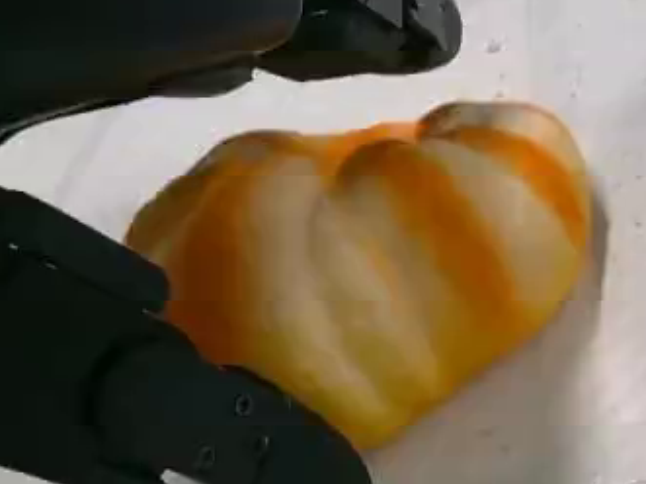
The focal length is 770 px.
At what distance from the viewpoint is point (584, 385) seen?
0.159 m

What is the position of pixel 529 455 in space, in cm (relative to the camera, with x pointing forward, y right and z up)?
(15.2, 4.1, -4.2)

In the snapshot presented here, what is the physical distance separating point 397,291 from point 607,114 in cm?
10.5

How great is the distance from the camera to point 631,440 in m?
0.146

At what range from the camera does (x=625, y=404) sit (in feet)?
0.498

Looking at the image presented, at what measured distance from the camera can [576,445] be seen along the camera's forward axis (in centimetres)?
15.0

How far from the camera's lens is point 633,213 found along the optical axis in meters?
0.187

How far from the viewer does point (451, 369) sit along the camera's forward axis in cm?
15.6

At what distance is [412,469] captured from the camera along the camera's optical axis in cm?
16.1

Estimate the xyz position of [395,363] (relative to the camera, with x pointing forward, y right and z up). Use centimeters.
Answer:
(14.8, 1.4, -2.4)

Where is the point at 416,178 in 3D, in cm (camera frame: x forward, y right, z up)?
(15.2, 1.8, 1.3)

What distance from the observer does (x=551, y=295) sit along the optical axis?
0.160 meters

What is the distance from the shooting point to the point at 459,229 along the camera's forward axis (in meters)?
0.152
